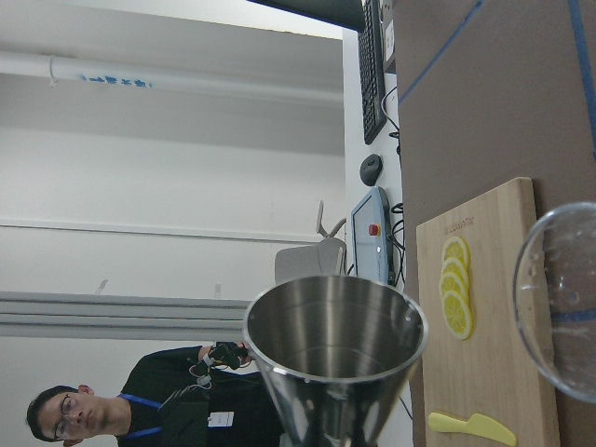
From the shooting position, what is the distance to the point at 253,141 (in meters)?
2.798

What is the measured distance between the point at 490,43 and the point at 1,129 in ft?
9.399

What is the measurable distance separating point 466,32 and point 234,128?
7.632 ft

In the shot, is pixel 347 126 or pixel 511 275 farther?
pixel 347 126

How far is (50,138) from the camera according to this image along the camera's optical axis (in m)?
2.587

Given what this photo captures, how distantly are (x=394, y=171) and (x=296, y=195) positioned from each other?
1719mm

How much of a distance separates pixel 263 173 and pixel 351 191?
4.693ft

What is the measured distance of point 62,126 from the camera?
2.613m

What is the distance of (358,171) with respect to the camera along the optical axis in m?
1.341

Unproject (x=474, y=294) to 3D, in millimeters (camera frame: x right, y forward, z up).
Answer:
(206, 506, -80)

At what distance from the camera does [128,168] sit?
262.3 centimetres

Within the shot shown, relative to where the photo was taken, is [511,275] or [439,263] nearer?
[511,275]

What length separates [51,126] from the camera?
2.602 meters

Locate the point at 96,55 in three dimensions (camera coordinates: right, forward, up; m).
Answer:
(-1.127, 2.413, 0.953)

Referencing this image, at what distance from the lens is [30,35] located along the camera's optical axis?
228.3 cm

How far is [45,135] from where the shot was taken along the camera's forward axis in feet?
8.481

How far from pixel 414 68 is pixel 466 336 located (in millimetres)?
462

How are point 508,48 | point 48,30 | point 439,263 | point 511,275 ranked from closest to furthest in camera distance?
point 511,275
point 508,48
point 439,263
point 48,30

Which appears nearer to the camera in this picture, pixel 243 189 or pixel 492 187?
pixel 492 187

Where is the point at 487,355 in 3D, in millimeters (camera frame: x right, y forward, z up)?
(207, 474, -142)

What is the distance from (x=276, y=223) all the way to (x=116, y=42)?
1337mm

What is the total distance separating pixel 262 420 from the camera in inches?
62.29

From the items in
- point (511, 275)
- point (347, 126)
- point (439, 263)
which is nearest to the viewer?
point (511, 275)
